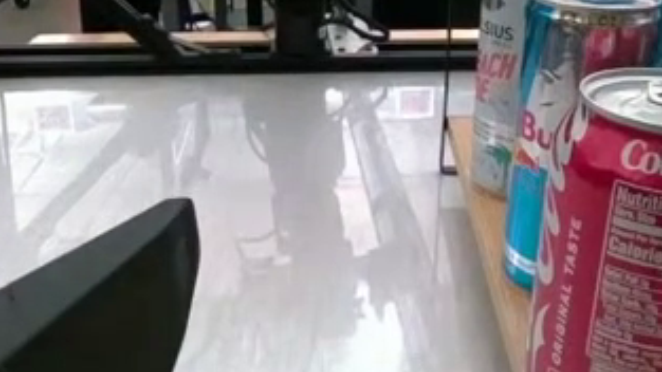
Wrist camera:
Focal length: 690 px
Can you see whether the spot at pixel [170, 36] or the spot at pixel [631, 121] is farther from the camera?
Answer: the spot at pixel [170, 36]
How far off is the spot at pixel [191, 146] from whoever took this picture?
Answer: ~0.577 meters
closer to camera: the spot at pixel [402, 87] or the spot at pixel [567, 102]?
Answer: the spot at pixel [567, 102]
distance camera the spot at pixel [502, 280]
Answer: ~0.327 meters
